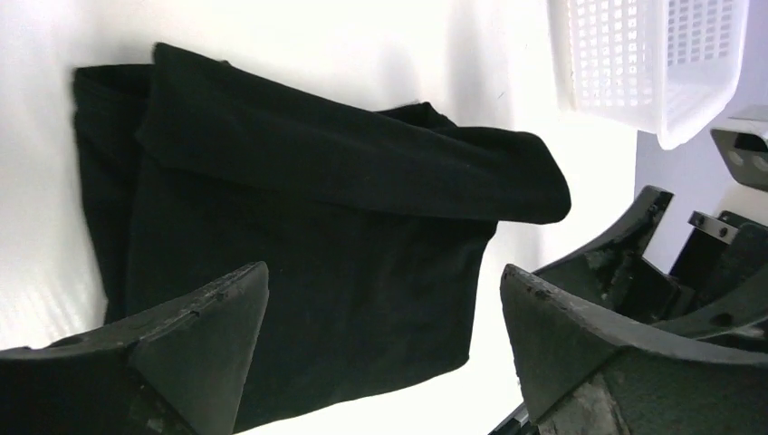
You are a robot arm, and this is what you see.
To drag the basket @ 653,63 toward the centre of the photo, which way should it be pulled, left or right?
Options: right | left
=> left
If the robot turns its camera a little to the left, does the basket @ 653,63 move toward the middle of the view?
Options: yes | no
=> no
